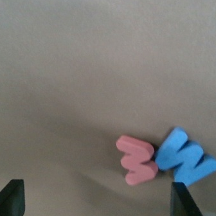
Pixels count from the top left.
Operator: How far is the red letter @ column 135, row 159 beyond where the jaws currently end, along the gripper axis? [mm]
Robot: 11 mm
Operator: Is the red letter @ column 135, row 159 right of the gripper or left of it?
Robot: Right
